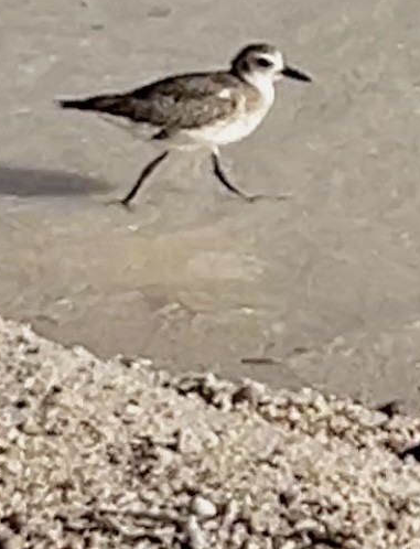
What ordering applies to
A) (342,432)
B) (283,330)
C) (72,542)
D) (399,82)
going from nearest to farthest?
(72,542)
(342,432)
(283,330)
(399,82)

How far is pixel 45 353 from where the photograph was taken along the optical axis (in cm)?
670

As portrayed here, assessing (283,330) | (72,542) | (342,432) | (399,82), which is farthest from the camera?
(399,82)

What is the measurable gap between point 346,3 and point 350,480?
5764 millimetres

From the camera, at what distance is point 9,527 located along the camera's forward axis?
539 cm

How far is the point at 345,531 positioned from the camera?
17.8ft

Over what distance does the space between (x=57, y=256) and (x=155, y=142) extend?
0.71 m

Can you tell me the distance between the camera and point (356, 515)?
551 cm

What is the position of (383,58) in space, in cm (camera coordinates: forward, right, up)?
(1062, 79, 99)

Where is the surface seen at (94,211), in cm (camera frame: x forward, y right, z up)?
(921, -46, 25)

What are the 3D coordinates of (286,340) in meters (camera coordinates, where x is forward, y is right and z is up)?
(8.27, 0.27, -0.23)

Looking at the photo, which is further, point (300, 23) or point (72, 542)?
point (300, 23)

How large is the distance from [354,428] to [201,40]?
4.34 meters

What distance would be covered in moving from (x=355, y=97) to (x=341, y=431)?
146 inches

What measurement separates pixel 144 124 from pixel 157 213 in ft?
1.18

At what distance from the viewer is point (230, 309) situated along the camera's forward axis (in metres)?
8.51

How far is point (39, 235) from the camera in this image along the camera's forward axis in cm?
904

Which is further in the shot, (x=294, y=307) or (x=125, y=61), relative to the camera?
(x=125, y=61)

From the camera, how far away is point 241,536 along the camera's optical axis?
536 cm

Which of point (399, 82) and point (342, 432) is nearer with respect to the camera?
point (342, 432)

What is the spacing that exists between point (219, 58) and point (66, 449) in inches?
199

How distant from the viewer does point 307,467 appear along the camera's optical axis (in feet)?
19.3

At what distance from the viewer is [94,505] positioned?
549 centimetres
